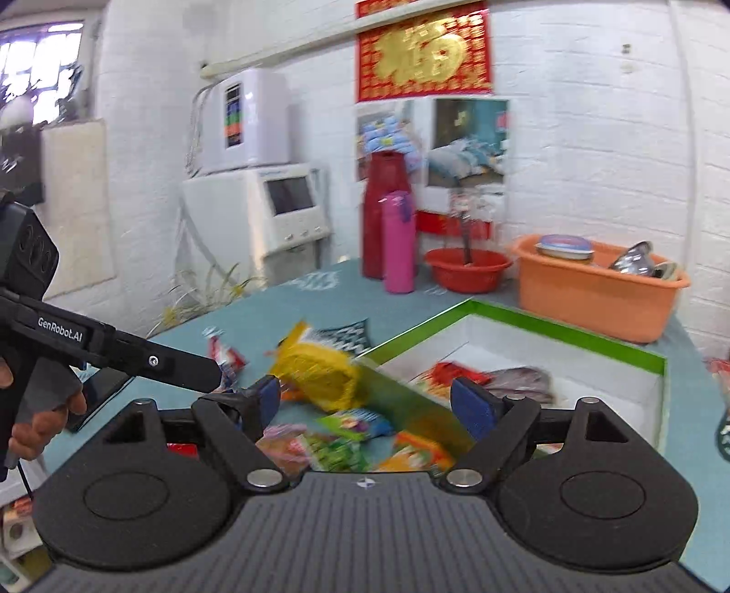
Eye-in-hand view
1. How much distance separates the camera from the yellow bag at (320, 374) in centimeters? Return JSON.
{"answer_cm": 31.0}
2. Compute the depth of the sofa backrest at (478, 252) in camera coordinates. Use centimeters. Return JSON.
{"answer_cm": null}
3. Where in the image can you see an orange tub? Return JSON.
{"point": [593, 292]}
